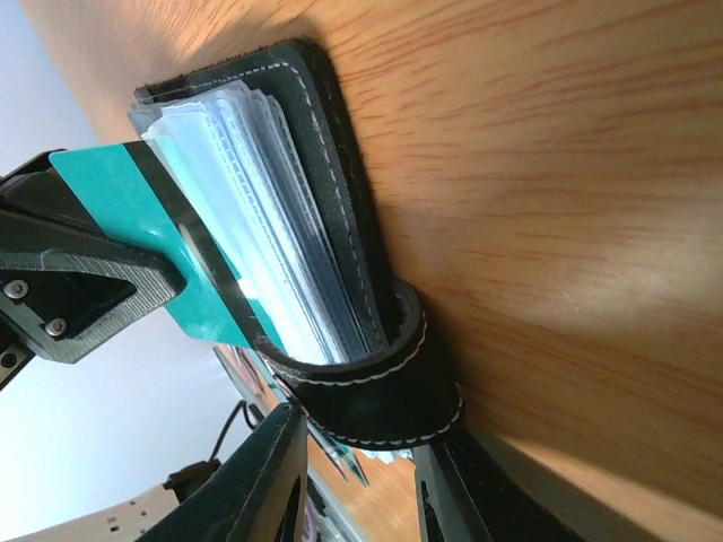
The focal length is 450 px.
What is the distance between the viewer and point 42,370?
27.02 inches

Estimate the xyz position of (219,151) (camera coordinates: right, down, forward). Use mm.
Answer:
(-25, -21, 81)

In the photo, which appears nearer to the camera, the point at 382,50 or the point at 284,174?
the point at 382,50

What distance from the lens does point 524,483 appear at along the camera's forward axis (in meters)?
0.080

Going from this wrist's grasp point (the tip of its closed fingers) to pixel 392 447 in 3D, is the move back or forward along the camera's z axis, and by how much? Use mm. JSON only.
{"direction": "back", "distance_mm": 19}

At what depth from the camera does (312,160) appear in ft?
0.236

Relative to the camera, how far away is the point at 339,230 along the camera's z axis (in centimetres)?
7.7

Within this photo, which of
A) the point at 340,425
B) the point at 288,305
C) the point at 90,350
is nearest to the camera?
the point at 340,425

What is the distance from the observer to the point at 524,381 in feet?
0.209

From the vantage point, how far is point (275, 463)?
0.070 m

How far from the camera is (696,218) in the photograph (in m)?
0.034

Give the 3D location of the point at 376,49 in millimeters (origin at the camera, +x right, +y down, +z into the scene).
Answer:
(2, -27, 54)

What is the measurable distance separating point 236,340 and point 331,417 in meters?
0.095

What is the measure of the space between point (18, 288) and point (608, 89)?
0.194m

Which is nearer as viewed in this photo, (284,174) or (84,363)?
(284,174)

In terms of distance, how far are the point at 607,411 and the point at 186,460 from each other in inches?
36.40

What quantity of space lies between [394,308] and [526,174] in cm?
4.3

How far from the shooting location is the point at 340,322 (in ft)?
0.294

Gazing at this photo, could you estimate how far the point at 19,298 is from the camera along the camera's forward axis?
0.163m

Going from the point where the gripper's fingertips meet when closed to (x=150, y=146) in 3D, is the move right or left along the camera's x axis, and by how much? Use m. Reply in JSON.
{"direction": "left", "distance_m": 0.055}

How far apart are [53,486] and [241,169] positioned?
88.4 centimetres

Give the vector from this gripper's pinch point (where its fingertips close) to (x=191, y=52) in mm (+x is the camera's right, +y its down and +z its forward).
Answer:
(-43, -88, 16)

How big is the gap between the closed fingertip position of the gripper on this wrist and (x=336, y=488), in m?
0.280

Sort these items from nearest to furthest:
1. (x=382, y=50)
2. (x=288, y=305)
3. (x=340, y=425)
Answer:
(x=382, y=50) < (x=340, y=425) < (x=288, y=305)

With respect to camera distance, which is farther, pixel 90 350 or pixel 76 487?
pixel 76 487

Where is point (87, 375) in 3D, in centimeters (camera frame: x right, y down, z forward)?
(-44.2, 17.6, 71.9)

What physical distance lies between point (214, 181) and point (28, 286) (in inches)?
4.63
